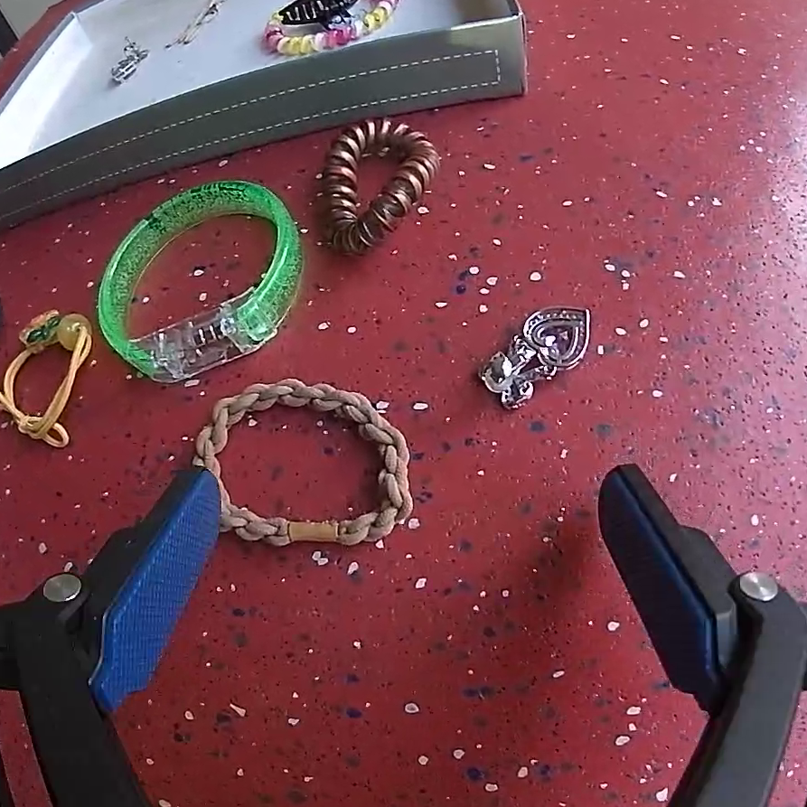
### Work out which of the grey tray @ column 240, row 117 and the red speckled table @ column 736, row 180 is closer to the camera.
Closer: the red speckled table

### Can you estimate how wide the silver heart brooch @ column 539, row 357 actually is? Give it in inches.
Roughly 0.6 inches.

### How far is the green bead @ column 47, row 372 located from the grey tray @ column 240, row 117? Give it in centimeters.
Close to 12.6 centimeters.

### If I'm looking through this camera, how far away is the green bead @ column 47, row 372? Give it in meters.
Depth: 0.179 meters.

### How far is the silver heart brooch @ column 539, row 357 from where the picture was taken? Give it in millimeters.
Approximately 143 millimeters.

